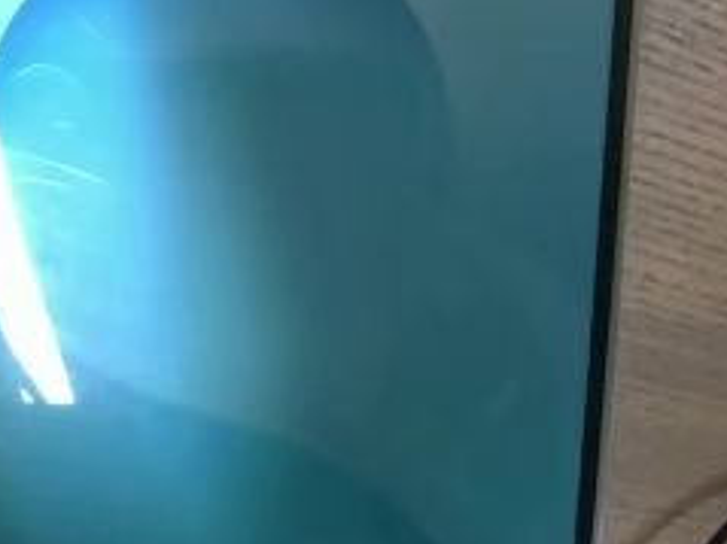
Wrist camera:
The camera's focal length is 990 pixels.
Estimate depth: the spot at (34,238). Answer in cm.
roughly 7.5 centimeters
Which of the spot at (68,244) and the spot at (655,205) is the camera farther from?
the spot at (655,205)
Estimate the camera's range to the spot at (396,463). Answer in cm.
roughly 8.7 centimeters
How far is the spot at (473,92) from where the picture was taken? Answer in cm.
roughly 8.6 centimeters
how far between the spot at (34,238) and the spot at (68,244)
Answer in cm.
roughly 0.3 centimeters
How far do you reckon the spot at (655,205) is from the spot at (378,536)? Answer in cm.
roughly 14.6 centimeters
